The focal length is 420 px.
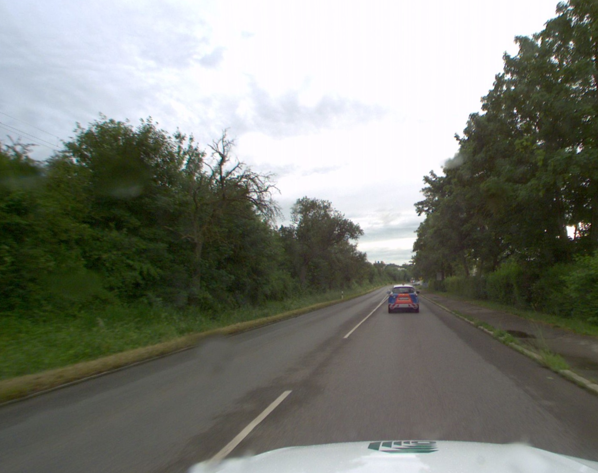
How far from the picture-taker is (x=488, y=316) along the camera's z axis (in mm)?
16062

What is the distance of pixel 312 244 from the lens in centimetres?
4802

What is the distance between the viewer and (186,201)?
2205 centimetres

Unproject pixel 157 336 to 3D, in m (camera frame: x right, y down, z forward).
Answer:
(-4.38, 3.28, 14.76)

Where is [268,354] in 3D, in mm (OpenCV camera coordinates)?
(-617, 2687, 9732)

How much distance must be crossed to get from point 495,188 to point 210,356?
1134 centimetres

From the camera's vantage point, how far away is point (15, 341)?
12.6 m

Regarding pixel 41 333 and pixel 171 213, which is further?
pixel 171 213

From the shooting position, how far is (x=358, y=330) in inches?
531

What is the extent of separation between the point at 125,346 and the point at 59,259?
5.67m

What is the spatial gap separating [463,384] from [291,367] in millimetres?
3337

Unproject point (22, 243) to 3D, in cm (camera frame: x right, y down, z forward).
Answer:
(-823, 34, 1535)

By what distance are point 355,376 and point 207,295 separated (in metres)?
16.0

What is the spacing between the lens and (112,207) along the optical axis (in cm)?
2078

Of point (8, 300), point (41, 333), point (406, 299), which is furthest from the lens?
point (406, 299)

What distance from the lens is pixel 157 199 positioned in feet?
68.2

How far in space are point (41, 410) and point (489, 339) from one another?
361 inches

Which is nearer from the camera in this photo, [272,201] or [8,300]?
[8,300]

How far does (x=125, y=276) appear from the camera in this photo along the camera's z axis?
62.1ft

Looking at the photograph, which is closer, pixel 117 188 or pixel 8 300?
pixel 8 300

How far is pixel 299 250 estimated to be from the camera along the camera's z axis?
1911 inches

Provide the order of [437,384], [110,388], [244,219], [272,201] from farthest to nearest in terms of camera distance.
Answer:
[244,219] > [272,201] > [110,388] > [437,384]

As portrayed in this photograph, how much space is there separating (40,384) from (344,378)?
510 centimetres
